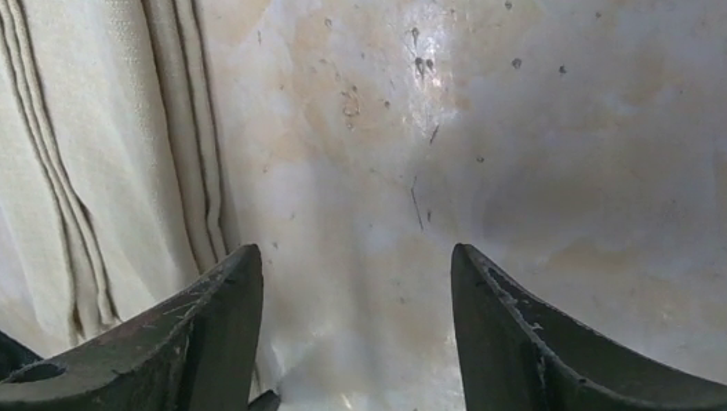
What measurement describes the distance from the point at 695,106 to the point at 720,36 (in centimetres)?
1.4

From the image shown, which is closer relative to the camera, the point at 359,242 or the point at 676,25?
the point at 676,25

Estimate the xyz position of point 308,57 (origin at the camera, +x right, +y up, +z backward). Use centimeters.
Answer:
(-1.5, 4.1, -16.4)

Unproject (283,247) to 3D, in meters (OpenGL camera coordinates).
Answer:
(-0.027, -0.014, -0.207)

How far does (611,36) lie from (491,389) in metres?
0.070

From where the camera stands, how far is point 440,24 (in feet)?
0.444

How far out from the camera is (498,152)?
5.51 inches

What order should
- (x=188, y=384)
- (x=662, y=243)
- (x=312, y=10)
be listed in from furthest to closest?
(x=312, y=10), (x=662, y=243), (x=188, y=384)

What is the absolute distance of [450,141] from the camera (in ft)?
0.483

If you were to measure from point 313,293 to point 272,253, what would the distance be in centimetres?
2.1

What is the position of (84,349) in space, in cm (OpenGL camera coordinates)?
(-3.8, -2.0, -8.3)

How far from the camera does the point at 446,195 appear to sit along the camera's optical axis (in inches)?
6.09

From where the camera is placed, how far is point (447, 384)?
18.4 centimetres

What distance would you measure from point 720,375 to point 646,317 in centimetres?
1.9

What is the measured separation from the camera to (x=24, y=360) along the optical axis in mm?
464

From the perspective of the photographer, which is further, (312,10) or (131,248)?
(131,248)

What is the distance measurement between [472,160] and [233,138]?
0.089m

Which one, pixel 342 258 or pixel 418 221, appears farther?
pixel 342 258

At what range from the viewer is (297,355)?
0.229m

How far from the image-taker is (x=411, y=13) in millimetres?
139

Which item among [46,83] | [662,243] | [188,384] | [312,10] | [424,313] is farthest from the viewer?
[46,83]

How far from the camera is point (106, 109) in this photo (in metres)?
0.225

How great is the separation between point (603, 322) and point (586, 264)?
1.5cm
